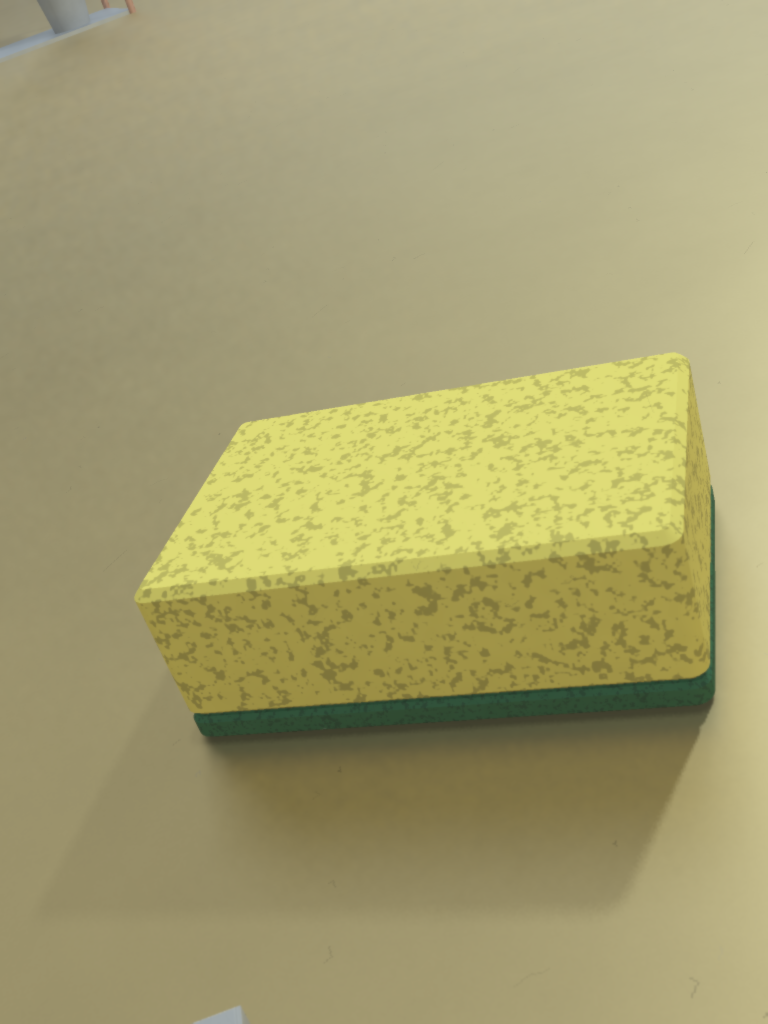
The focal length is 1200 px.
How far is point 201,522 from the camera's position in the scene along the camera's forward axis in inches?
10.38

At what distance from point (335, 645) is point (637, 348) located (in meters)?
0.169

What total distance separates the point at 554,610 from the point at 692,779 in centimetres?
3.9

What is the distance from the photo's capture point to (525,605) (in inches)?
8.83

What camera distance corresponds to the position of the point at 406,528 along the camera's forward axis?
0.236 meters

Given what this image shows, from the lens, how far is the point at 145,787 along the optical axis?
0.258 m

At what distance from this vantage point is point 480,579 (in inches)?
8.79

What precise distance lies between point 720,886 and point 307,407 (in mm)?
240

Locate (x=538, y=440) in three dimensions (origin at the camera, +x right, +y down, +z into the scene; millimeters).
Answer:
(32, -15, 250)

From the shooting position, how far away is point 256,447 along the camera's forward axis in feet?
0.944

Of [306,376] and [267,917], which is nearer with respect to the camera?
[267,917]

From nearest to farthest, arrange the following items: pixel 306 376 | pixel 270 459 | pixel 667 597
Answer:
pixel 667 597 < pixel 270 459 < pixel 306 376

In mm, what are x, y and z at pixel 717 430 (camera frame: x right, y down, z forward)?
(86, -21, 311)

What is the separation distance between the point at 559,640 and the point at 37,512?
222 millimetres

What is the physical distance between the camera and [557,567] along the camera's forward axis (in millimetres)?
218

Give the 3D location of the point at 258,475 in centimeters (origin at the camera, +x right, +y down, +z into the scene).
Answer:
(-2.9, -0.8, 27.5)

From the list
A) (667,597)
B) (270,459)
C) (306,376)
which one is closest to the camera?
(667,597)

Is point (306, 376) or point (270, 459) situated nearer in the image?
point (270, 459)

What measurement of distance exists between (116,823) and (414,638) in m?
0.076

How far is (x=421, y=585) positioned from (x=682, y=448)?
0.058 meters

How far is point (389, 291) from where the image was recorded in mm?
468

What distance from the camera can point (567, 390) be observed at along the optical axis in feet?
0.870

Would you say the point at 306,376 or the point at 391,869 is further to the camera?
the point at 306,376
